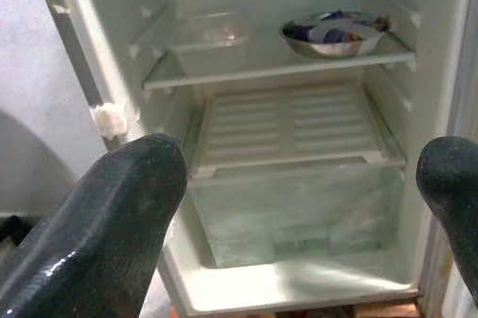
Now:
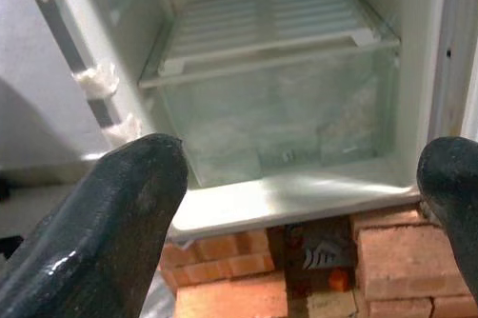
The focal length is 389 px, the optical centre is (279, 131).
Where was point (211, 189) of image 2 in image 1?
[228, 270]
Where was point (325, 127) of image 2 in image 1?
[334, 222]
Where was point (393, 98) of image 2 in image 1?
[398, 203]
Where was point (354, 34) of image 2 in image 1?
[365, 154]
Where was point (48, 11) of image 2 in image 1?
[109, 144]
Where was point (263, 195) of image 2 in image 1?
[274, 280]
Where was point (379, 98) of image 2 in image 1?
[385, 202]
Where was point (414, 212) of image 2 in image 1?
[412, 306]
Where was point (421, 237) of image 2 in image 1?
out of view
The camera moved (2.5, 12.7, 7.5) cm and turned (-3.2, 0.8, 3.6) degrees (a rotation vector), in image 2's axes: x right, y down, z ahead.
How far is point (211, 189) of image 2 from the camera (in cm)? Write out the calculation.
Same point in image 1: (228, 270)
Lens distortion: small
With the camera's turn undone = (228, 270) rotated by (3.2, -0.8, -3.6) degrees = (231, 249)
Parallax in y = 249 − 189 = 60 px
Pixels from centre = 249 − 131 = 118 px
Depth = (focal length × move down − pixels from centre × move ahead) / parallax = (389 × 12.7 − 118 × 7.5) / 60 = (4940.3 − 885) / 60 = 4055.3 / 60 = 67.6 cm
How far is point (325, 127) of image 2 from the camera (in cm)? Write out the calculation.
Same point in image 1: (334, 222)
Lens distortion: small
With the camera's turn undone = (334, 222) rotated by (3.2, -0.8, -3.6) degrees = (333, 196)
Parallax in y = 196 − 127 = 69 px
Pixels from centre = 196 − 131 = 65 px
Depth = (focal length × move down − pixels from centre × move ahead) / parallax = (389 × 12.7 − 65 × 7.5) / 69 = (4940.3 − 487.5) / 69 = 4452.8 / 69 = 64.5 cm
